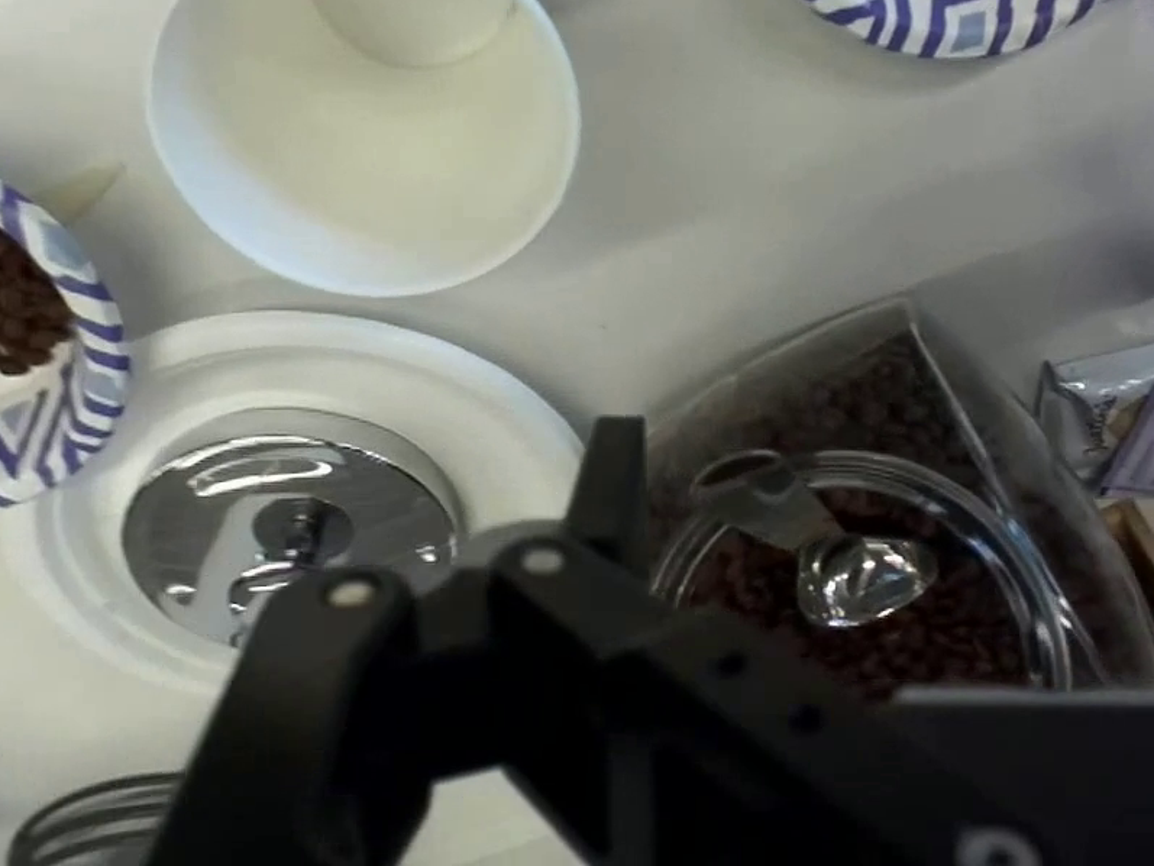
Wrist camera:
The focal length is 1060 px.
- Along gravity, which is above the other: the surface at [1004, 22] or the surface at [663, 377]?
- The surface at [1004, 22]
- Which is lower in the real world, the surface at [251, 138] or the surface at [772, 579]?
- The surface at [251, 138]
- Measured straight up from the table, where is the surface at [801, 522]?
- Roughly 11.6 centimeters
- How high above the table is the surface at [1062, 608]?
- Roughly 15.7 centimeters
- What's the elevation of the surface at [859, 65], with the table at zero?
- Roughly 0.0 centimeters
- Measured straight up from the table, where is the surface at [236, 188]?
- Roughly 10.6 centimeters
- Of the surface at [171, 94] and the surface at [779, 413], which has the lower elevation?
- The surface at [779, 413]
